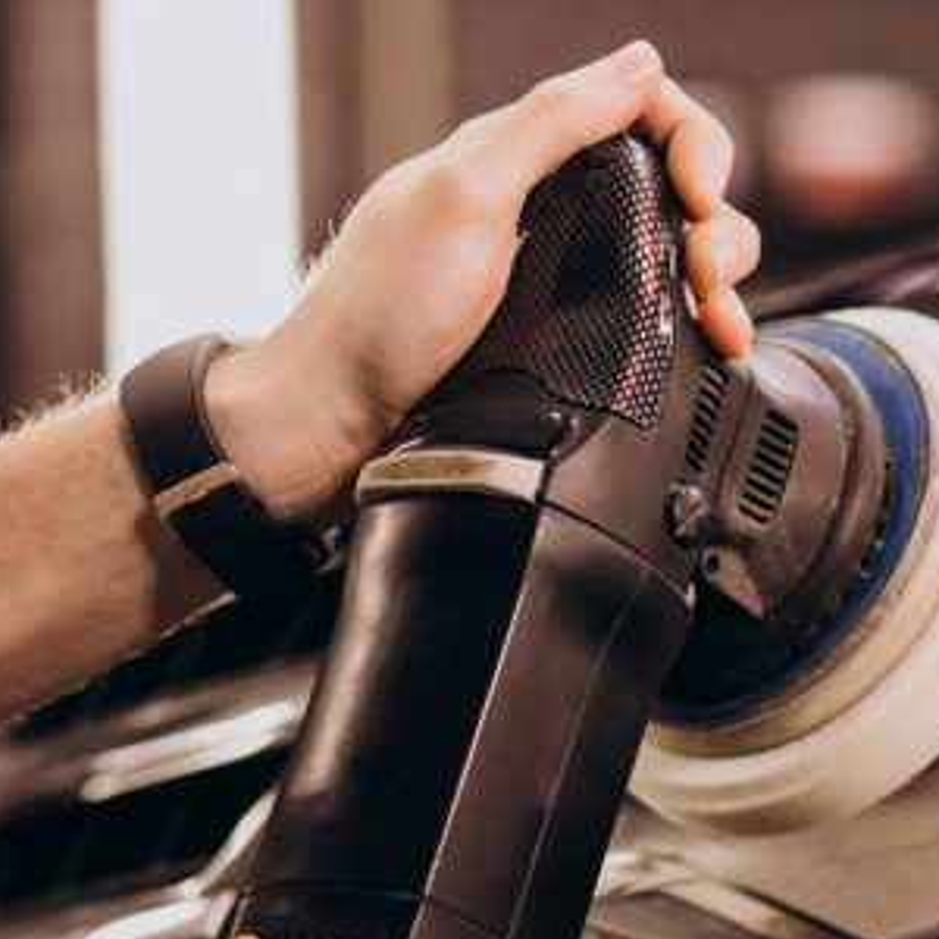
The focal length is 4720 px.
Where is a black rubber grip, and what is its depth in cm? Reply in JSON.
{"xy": [593, 289], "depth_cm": 143.7}
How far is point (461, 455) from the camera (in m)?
1.414
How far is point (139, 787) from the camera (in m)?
1.882
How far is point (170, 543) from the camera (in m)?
1.609
